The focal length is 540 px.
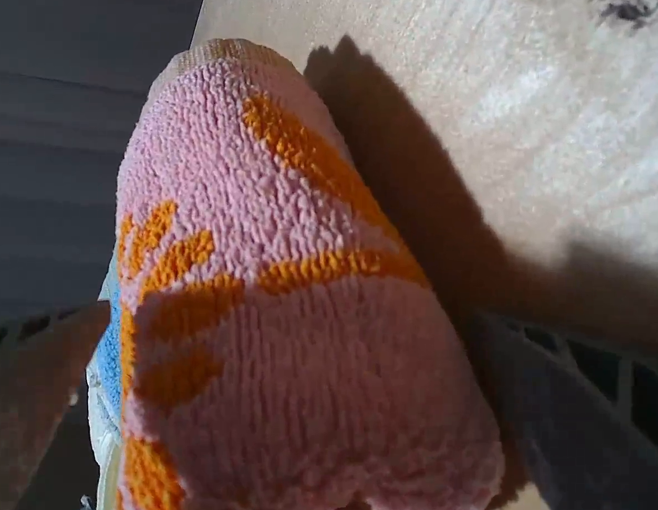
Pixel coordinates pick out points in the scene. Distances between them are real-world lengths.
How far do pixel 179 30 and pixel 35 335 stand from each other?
37.26 inches

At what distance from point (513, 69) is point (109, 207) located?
4.061 feet

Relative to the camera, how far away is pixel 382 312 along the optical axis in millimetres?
101

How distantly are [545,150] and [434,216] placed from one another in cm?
3.8

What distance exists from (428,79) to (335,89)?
51 mm

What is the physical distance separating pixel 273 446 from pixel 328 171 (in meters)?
0.05

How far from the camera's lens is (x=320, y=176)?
11.0 centimetres

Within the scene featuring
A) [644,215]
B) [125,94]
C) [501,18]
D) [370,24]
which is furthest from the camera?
[125,94]

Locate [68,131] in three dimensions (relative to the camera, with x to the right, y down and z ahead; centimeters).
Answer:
(-52.4, -23.8, 101.5)

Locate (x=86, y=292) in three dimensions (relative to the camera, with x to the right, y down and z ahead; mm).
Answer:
(-668, 118, 1455)

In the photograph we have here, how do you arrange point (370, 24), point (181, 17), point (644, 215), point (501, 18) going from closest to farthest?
point (644, 215)
point (501, 18)
point (370, 24)
point (181, 17)

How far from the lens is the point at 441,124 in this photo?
13.9 cm

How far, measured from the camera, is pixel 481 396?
0.11 metres

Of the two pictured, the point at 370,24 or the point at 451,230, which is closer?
the point at 451,230

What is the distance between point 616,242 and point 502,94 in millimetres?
43

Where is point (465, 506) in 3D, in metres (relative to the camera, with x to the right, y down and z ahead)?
(0.027, 0.050, 0.110)

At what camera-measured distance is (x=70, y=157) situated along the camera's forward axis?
107.0 centimetres

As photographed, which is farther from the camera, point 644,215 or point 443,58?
point 443,58

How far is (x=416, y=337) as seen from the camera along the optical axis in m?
0.10

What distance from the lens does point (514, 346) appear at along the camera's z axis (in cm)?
9.8

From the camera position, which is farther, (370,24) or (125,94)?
(125,94)

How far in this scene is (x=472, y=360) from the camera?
0.12m

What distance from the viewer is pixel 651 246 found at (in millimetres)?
93
